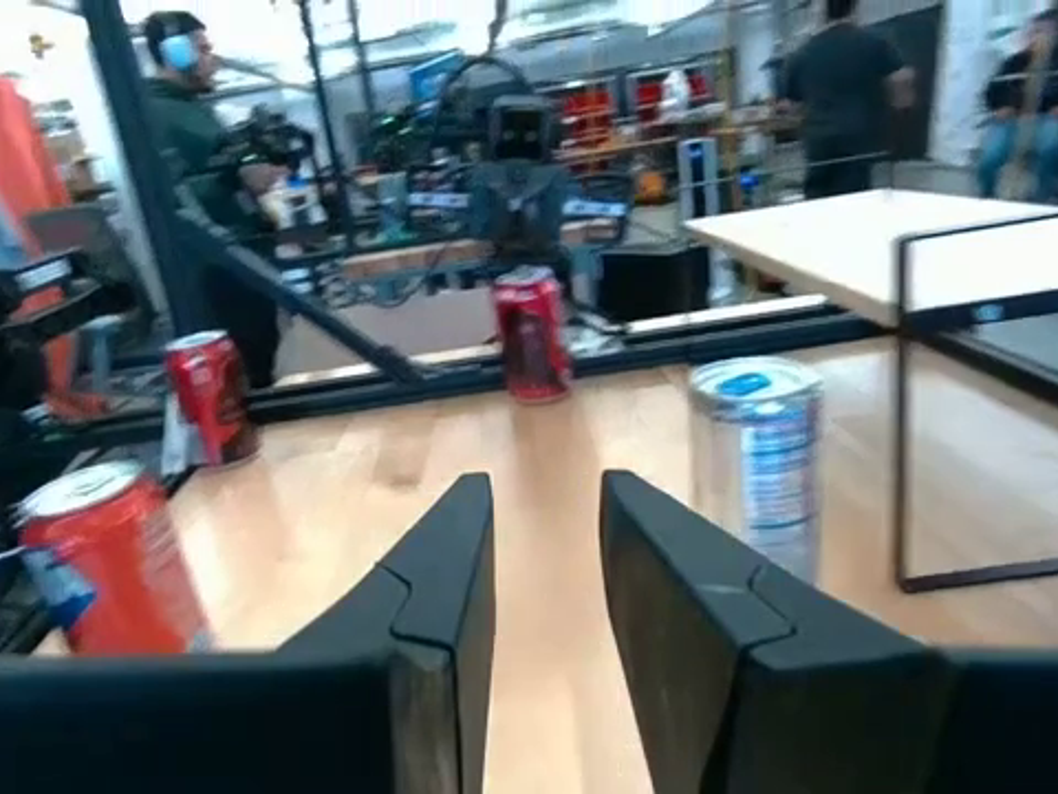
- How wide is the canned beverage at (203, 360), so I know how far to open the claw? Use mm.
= 59
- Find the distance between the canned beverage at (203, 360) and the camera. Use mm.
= 657
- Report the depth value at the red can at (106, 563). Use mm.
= 330
